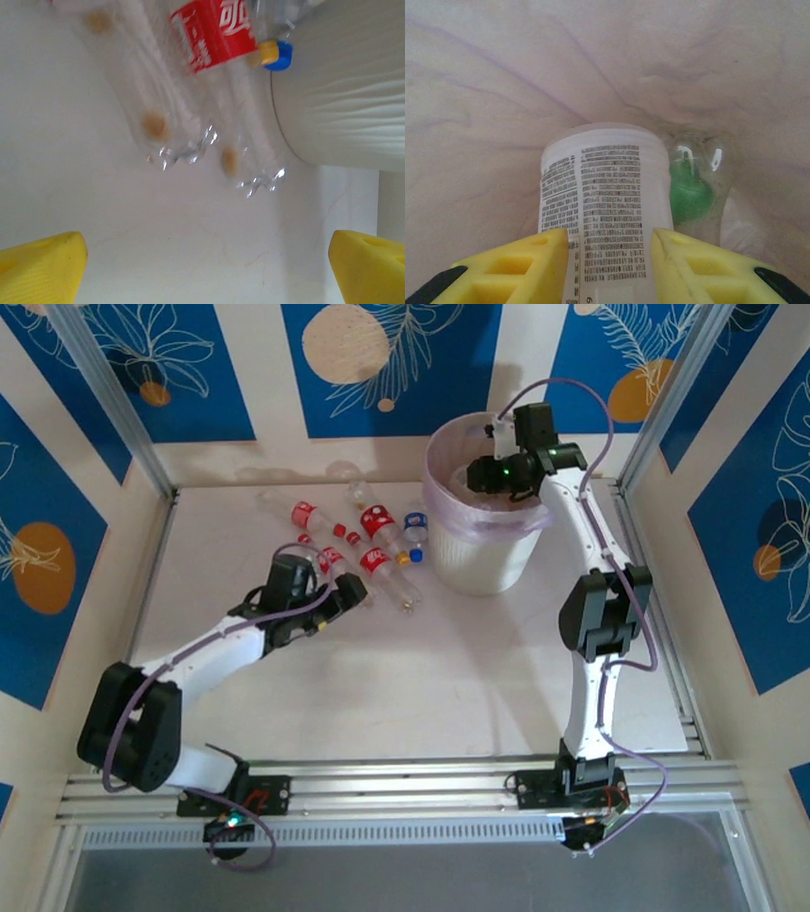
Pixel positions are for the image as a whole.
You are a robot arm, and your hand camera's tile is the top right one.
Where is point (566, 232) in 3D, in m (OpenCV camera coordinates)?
(-0.015, 0.029, 0.090)

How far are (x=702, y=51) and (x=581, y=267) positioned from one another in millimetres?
100

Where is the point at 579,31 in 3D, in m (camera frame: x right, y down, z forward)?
(-0.011, -0.049, 0.101)

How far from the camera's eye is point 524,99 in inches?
4.78

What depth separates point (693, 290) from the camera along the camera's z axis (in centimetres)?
5.5

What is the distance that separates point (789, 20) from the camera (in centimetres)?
8.4

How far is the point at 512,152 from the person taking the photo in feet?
0.49

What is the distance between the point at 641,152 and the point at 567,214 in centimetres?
3.9

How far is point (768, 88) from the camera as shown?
0.12 metres

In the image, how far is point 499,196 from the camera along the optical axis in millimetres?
165

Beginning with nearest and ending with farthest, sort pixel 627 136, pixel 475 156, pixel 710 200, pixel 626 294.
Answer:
1. pixel 626 294
2. pixel 627 136
3. pixel 475 156
4. pixel 710 200

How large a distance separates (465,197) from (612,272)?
0.339ft

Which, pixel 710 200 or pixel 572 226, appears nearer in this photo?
pixel 572 226

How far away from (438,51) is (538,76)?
1.52 inches

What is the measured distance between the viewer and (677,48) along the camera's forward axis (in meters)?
0.11

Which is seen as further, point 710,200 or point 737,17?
point 710,200

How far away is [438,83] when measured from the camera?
9.4cm
